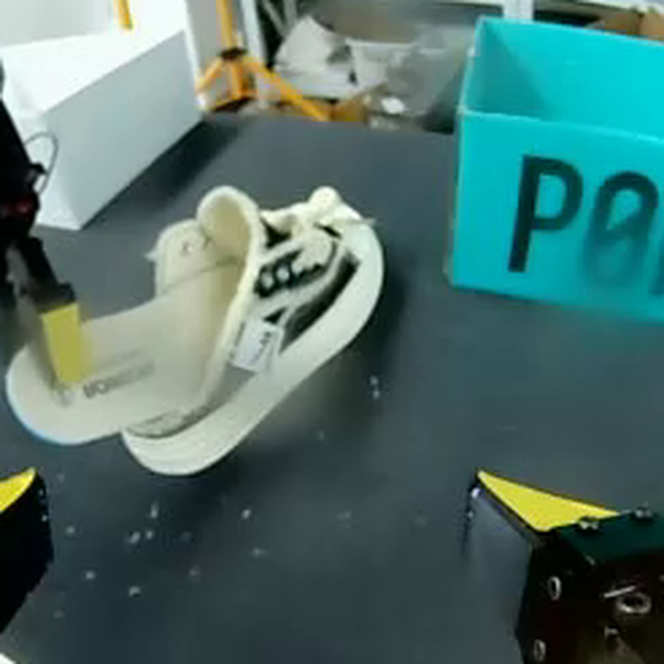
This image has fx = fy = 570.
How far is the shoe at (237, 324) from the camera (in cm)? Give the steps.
Physical span ≈ 13.6 cm
Edges: (159, 239), (294, 387)
Span in the image = √((294 − 159)² + (387 − 239)²) = 200 px
Depth = focal length × physical span ÷ span in the image = 570 × 13.6 ÷ 200 = 38.8 cm
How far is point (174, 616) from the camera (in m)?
0.28
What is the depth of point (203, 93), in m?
2.38
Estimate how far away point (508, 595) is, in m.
0.09
